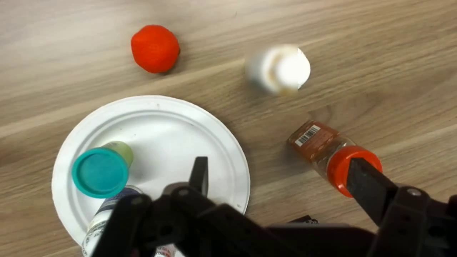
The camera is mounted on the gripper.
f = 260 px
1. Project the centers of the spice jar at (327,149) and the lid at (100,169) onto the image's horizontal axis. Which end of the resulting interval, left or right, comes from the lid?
left
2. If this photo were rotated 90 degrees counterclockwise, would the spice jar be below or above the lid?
above
